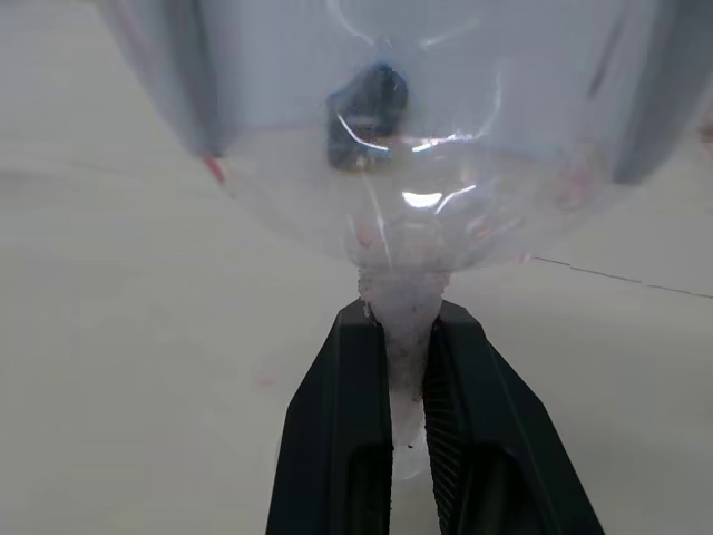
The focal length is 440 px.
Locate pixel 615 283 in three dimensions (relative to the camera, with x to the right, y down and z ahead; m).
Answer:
(0.120, 0.006, 0.198)

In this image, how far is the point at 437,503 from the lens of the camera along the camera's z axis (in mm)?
72

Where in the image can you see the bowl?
(389, 134)

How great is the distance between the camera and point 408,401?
8.2 cm

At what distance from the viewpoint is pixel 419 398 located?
8.2cm

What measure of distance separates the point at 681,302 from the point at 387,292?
7.35 inches

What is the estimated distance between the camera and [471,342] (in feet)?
0.24

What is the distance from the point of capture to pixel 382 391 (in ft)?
0.21

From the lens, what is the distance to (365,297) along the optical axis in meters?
0.07

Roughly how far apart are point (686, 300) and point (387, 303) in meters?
0.19

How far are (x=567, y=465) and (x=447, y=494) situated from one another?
0.02 m

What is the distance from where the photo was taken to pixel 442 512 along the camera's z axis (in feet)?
0.23

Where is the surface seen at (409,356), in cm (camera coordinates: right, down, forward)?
(1.0, 1.5, 7.9)

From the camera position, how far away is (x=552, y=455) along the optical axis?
0.200 feet
